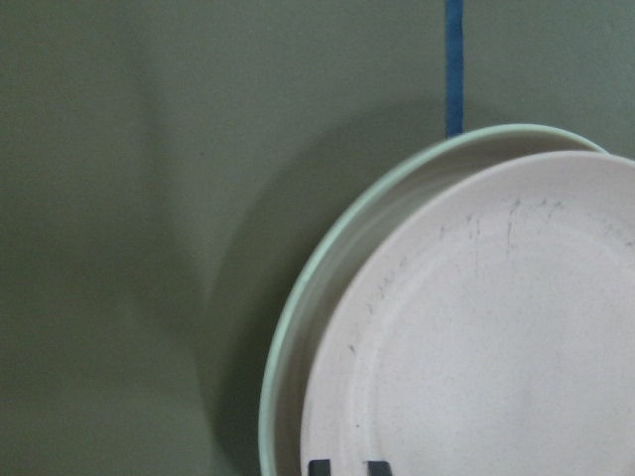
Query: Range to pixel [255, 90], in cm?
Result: 17.2
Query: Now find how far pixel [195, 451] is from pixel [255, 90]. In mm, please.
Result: 142
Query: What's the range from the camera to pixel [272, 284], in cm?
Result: 18.4
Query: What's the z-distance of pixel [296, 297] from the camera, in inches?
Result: 7.2
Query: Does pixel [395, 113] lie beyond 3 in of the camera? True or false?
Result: True
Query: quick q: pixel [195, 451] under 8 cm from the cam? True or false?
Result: False
